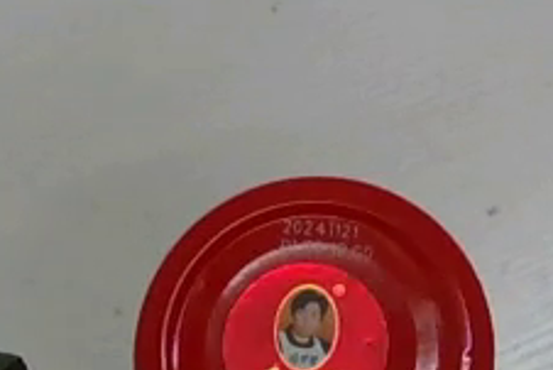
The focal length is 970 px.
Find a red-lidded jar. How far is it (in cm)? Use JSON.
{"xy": [314, 327], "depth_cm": 17.5}
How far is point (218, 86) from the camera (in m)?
0.340
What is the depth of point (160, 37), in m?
0.347
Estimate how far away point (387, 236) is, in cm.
17.8
